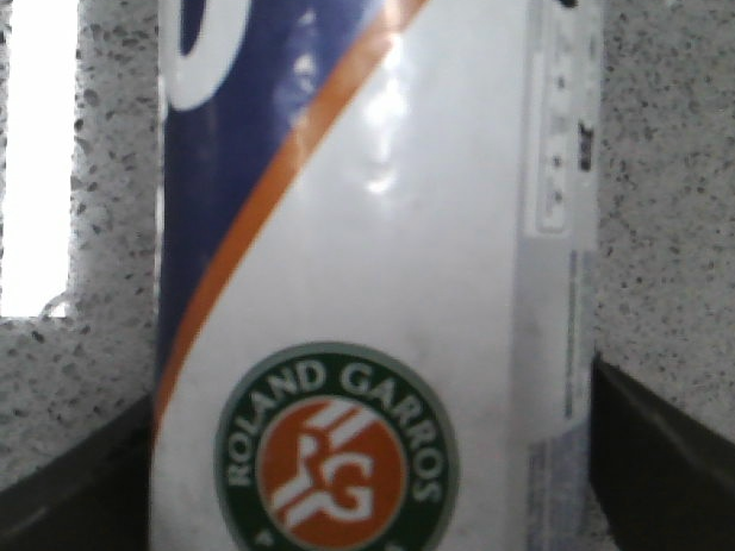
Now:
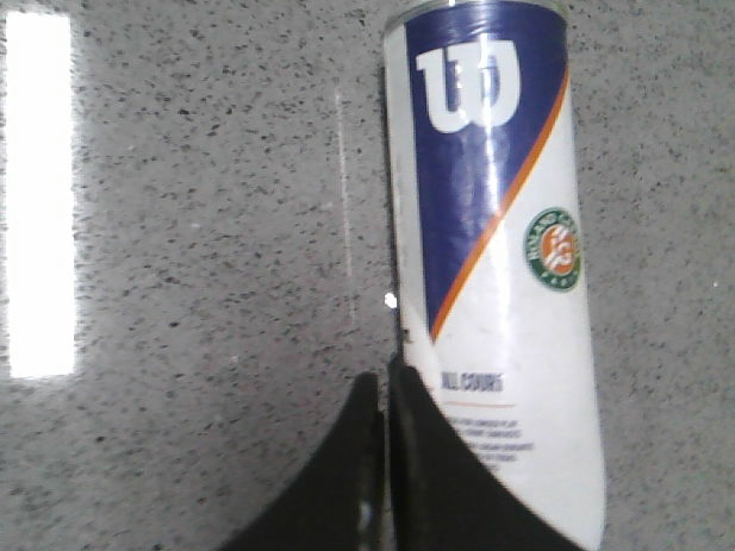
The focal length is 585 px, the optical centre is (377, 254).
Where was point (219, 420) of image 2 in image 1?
out of view
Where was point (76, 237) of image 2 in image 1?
out of view
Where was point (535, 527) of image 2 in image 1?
on the gripper
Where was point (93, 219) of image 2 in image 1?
out of view
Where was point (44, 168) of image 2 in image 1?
out of view
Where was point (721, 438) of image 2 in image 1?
out of view
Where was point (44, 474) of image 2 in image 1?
out of view
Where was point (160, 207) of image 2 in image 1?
out of view
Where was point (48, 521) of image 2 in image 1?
out of view
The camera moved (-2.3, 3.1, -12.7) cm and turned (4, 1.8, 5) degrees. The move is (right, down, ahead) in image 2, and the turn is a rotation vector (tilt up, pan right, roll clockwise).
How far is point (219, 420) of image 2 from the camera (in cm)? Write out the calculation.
In image 1: out of view, so can't triangulate
Depth by eye ≈ 23.5 cm
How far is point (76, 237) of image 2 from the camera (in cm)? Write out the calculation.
In image 1: out of view, so can't triangulate
Depth by eye ≈ 22.1 cm
